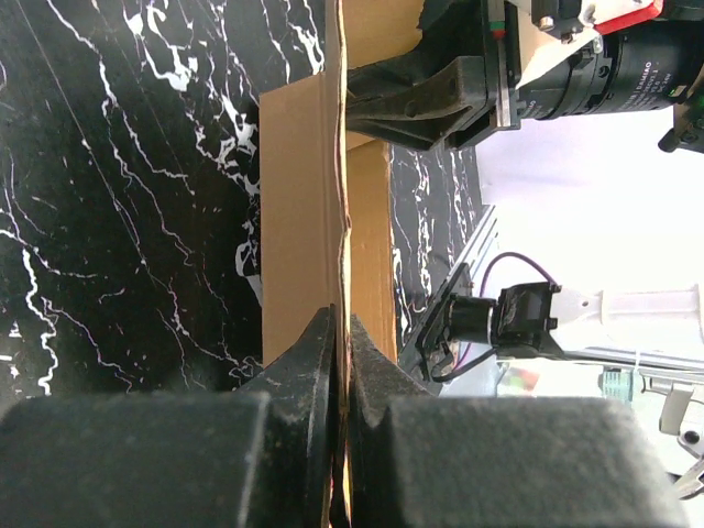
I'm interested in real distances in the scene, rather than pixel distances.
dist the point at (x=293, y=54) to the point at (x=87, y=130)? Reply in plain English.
They're about 165 millimetres apart.
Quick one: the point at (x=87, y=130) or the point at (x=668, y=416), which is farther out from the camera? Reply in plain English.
The point at (x=668, y=416) is further away.
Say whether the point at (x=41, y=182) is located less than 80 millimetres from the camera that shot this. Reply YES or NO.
NO.
